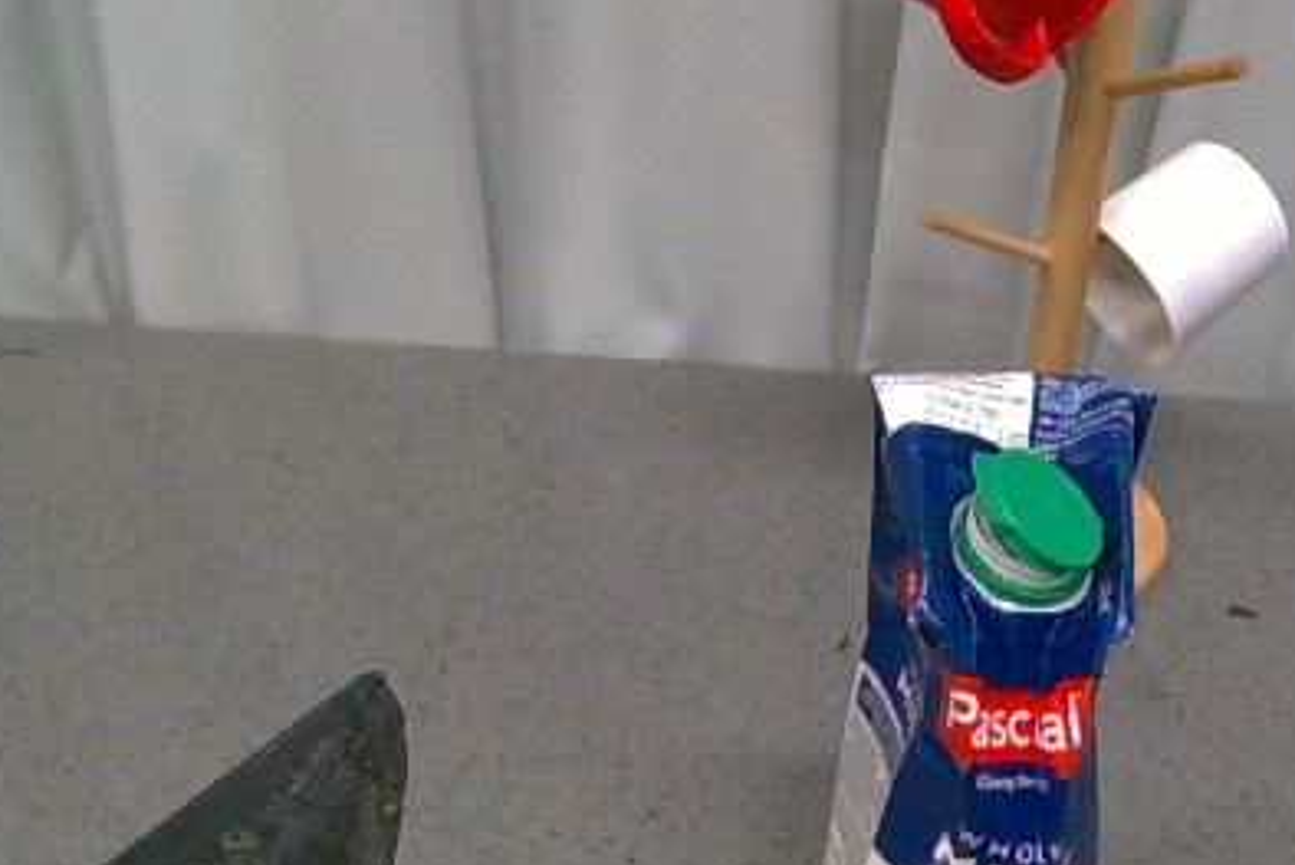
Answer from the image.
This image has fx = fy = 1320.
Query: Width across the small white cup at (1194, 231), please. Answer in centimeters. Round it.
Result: 6 centimetres
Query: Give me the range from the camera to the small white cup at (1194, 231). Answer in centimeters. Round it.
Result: 51 centimetres
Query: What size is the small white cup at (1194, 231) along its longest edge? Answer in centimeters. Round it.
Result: 9 centimetres
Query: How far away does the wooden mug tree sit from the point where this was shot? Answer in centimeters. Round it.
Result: 47 centimetres
